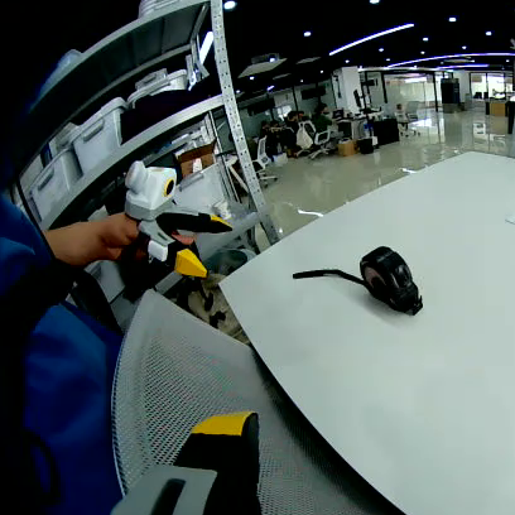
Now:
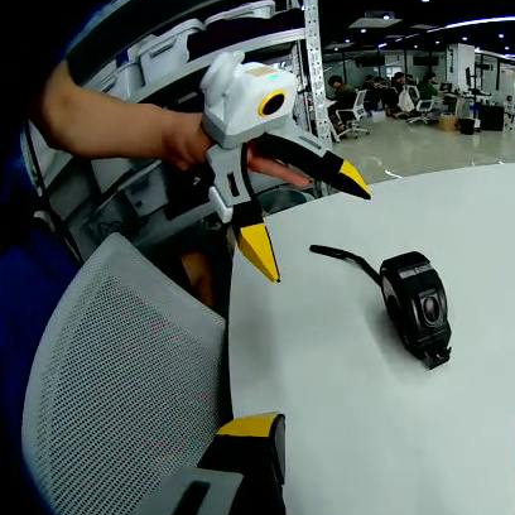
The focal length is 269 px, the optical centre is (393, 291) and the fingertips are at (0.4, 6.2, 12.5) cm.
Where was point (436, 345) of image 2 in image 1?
[411, 297]
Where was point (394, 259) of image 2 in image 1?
[369, 254]
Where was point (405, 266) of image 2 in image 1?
[378, 255]
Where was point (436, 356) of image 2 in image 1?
[413, 305]
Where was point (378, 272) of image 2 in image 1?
[356, 271]
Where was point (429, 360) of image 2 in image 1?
[410, 311]
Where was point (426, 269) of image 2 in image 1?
[391, 253]
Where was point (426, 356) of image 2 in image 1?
[408, 309]
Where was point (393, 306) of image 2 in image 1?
[377, 284]
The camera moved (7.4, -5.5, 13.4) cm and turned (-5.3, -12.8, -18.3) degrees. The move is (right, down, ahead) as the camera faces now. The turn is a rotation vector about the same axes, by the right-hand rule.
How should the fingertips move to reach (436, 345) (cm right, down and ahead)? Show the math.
Match in image 1: (411, 297)
Lens distortion: small
With the camera's turn undone = (411, 297) rotated by (5.3, 12.8, 18.3) degrees = (473, 288)
Shift in y = 288 − 345 = -57 px
Pixels from centre = 288 − 291 = -3 px
Depth = (focal length × move down − pixels from centre × move ahead) ÷ shift = (269 × (-5.5) − (-3) × 13.4) ÷ (-57) = (-1479.5 − (-40.2)) ÷ (-57) = -1439.3 ÷ (-57) = 25.3 cm
Right of the camera = (x − centre x) × depth ÷ focal length = (436 − 393) × 25.3 ÷ 269 = 4.0 cm
Down from the camera = (y − centre y) × depth ÷ focal length = (345 − 291) × 25.3 ÷ 269 = 5.1 cm
From the fingertips = (right, down, depth) − fingertips = (4.0, 5.1, 25.3) − (0.4, 6.2, 12.5) = (3.6, -1.1, 12.8) cm
Between the fingers? no
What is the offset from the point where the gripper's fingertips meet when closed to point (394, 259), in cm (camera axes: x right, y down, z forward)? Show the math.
Match in image 1: (369, 254)
Lens distortion: small
With the camera's turn undone = (369, 254) rotated by (5.3, 12.8, 18.3) degrees = (446, 232)
Shift in x = 446 − 394 = 52 px
Pixels from centre = 446 − 393 = 53 px
Depth = (focal length × move right − pixels from centre × move ahead) ÷ shift = (269 × 7.4 − 53 × 13.4) ÷ 52 = (1990.6 − 710.2) ÷ 52 = 1280.4 ÷ 52 = 24.6 cm
Right of the camera = (x − centre x) × depth ÷ focal length = (394 − 393) × 24.6 ÷ 269 = 0.1 cm
Down from the camera = (y − centre y) × depth ÷ focal length = (259 − 291) × 24.6 ÷ 269 = -2.9 cm
From the fingertips = (right, down, depth) − fingertips = (0.1, -2.9, 24.6) − (0.4, 6.2, 12.5) = (-0.3, -9.1, 12.1) cm
Between the fingers? no
